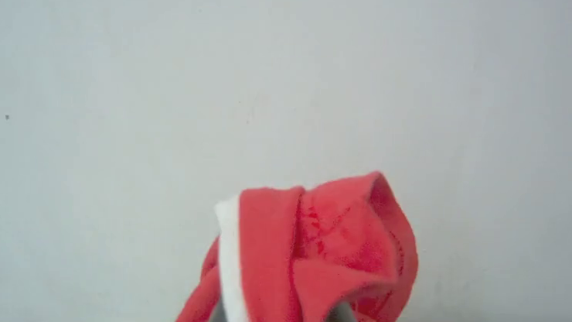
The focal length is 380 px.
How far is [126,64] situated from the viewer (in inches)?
16.11

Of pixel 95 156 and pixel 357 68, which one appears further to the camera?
pixel 95 156

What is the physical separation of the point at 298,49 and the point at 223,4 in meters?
0.080

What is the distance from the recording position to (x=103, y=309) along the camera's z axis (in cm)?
62.6

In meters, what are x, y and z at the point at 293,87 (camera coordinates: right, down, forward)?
(0.007, -0.071, 0.384)

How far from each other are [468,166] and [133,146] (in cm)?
37.4

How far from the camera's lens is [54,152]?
1.584 ft

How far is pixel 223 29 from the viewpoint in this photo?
0.373 m

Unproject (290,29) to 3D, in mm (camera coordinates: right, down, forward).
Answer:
(4, -118, 360)

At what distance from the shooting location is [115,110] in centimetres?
43.6

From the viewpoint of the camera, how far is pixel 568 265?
0.406 m

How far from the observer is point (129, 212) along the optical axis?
50.6 centimetres

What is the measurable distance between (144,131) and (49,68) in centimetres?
11.9

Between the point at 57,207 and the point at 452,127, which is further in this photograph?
the point at 57,207

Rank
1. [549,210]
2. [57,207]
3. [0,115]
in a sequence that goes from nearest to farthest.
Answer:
[549,210] < [0,115] < [57,207]

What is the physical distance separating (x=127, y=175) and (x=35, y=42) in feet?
0.560

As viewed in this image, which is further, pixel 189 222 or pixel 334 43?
pixel 189 222

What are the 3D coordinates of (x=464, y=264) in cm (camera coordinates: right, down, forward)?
(21.4, 12.3, 43.6)

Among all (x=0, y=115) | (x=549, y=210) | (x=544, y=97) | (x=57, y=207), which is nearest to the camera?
(x=544, y=97)

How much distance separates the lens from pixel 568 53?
0.318m

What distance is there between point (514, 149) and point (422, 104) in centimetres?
10.2

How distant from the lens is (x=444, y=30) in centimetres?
33.2

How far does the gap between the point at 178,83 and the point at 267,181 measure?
0.142 meters
